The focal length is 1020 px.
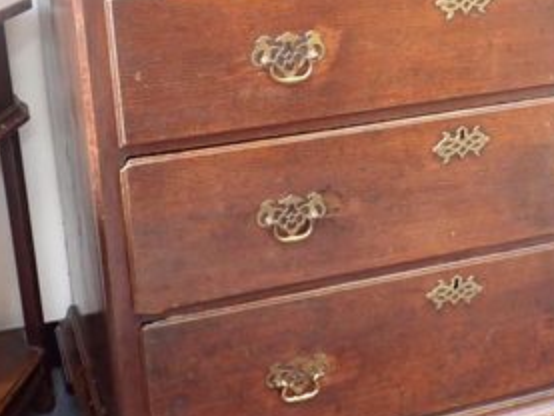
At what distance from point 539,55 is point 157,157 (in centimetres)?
50

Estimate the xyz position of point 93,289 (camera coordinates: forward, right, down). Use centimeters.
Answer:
(143, -25, 11)

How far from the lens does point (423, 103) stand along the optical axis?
4.11 feet

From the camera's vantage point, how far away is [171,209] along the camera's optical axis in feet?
3.95

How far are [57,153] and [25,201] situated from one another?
0.09 metres

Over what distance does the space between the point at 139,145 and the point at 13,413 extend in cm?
65

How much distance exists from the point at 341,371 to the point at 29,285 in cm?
59

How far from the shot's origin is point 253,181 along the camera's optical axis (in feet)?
4.01

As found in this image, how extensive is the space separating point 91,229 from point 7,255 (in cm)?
51

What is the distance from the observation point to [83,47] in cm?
111

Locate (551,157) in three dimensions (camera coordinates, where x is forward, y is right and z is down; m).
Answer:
(1.34, 0.37, -0.07)

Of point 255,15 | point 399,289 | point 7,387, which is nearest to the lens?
point 255,15

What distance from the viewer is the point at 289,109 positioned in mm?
1197

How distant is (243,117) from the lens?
1183 millimetres

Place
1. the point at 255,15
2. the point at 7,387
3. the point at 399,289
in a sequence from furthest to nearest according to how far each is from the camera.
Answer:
the point at 7,387
the point at 399,289
the point at 255,15

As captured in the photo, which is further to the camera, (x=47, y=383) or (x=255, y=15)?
(x=47, y=383)

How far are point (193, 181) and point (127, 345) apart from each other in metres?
0.23

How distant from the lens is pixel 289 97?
1.19 m

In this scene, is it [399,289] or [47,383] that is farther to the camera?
[47,383]

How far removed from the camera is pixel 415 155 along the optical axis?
127cm

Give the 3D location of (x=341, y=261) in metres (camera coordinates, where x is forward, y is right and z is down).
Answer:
(1.30, 0.08, 0.07)

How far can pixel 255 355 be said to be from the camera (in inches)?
52.1
